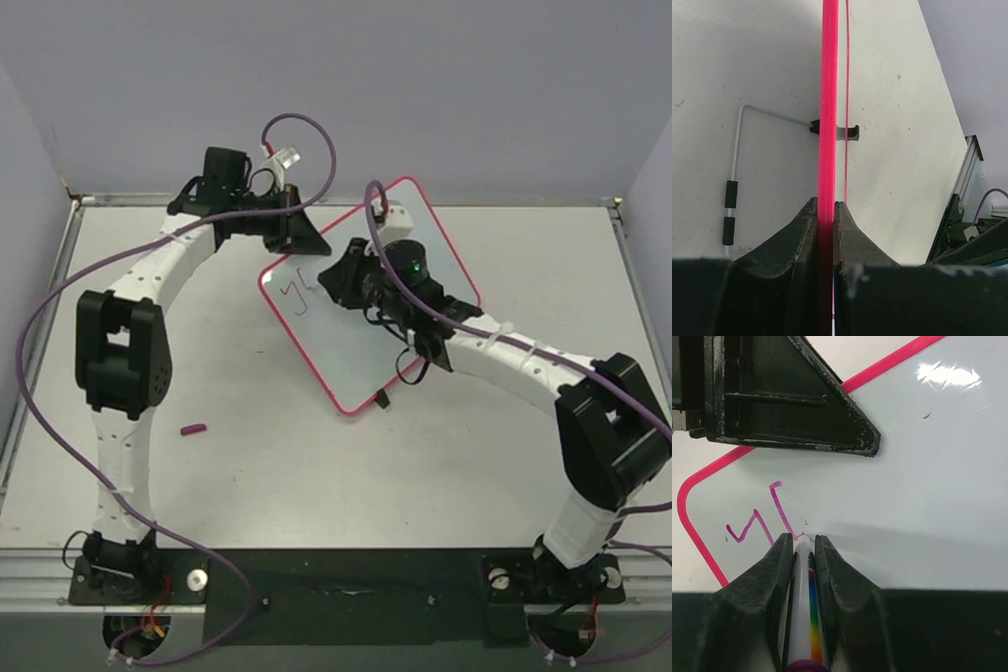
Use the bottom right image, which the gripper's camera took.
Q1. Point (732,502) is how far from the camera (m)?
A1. It's 0.182 meters away.

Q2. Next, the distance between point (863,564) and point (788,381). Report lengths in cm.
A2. I get 10.5 centimeters.

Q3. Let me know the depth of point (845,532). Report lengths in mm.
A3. Maybe 174 millimeters.

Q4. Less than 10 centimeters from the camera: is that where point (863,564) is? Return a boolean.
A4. False

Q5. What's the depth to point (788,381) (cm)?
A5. Its depth is about 14.6 centimeters.

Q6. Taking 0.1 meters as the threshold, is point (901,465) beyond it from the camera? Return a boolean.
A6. True

